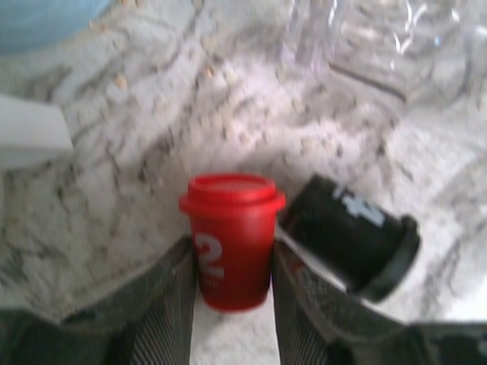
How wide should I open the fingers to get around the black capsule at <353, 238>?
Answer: Approximately 0.027 m
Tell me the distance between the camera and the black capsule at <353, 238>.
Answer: Approximately 0.126 m
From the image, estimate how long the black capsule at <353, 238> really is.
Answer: Approximately 0.042 m
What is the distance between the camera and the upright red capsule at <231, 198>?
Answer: Approximately 0.119 m
